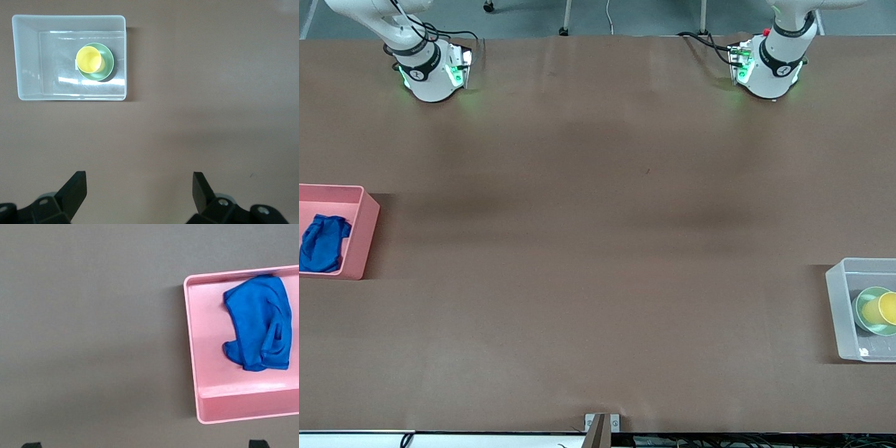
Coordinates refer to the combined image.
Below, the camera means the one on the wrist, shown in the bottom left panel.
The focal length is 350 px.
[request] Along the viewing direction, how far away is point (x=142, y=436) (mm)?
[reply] 680 millimetres
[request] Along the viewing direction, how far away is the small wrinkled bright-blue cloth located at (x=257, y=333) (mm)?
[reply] 612 millimetres
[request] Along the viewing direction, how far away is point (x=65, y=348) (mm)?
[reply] 665 millimetres
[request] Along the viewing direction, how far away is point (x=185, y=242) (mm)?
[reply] 625 millimetres
